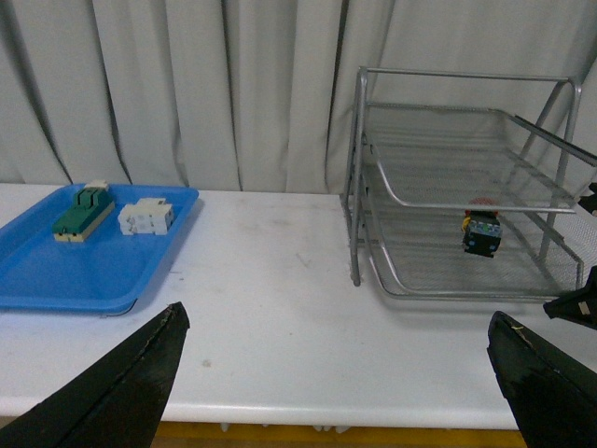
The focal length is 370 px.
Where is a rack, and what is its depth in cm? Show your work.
Pixel: (359, 168)
Opposite edges: (346, 180), (573, 192)
Apparent size = sqrt((573 - 346)^2 + (192 - 180)^2) = 227 px
Actual size: about 34.0 cm
Depth = focal length * actual size / apparent size = 370 * 34.0 / 227 = 55.4 cm
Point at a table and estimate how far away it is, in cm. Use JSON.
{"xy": [271, 309], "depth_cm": 47.2}
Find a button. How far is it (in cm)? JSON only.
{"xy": [475, 238], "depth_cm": 41.8}
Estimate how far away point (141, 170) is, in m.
0.717
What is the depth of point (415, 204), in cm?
38.1
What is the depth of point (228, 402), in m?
0.359
